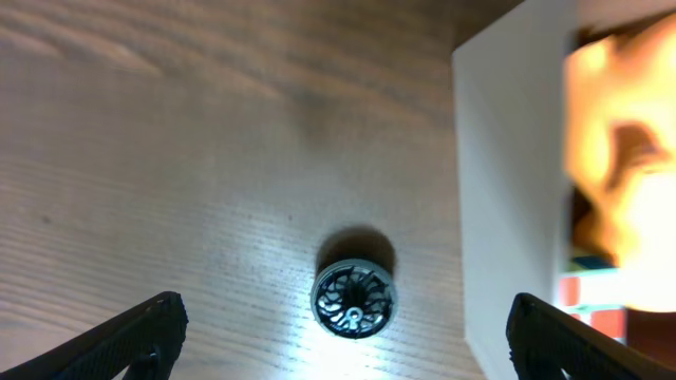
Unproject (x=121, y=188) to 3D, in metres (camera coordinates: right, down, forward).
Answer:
(-0.138, -0.001, 0.215)

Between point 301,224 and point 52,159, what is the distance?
0.528 ft

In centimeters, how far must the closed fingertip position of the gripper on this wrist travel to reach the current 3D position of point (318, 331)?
15.0

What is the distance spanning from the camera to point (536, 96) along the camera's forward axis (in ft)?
0.38

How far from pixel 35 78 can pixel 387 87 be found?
210 millimetres

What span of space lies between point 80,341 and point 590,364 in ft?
0.32

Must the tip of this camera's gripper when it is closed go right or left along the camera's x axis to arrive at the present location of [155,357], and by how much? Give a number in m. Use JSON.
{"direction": "left", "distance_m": 0.045}

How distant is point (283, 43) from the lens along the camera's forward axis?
0.20 metres

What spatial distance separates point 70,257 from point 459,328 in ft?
0.86

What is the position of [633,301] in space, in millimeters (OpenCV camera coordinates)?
(143, 54, 166)

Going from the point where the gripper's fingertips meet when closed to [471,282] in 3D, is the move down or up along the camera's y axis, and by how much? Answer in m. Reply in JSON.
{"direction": "down", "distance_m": 0.022}

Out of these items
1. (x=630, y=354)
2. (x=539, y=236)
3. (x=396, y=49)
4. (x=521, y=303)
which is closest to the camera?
(x=630, y=354)

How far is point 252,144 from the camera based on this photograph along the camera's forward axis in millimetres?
208

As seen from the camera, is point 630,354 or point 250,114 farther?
point 250,114

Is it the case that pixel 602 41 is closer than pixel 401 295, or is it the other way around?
pixel 602 41

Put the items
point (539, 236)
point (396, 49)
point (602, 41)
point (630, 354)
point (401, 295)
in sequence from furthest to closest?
point (401, 295), point (396, 49), point (602, 41), point (539, 236), point (630, 354)

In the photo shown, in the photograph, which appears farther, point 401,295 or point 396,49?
point 401,295

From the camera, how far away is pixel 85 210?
0.714 ft

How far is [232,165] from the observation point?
211 millimetres

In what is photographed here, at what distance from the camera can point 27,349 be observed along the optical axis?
0.24 m

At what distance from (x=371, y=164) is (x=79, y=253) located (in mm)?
199

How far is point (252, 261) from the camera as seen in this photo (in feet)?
0.73

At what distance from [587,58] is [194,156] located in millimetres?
210

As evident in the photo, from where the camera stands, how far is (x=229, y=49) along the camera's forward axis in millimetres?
198

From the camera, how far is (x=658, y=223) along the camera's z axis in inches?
5.85

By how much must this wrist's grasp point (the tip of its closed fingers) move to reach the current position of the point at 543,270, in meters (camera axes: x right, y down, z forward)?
(0.072, -0.006, 0.025)

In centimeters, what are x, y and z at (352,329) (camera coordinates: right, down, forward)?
(0.7, 8.3, 20.3)
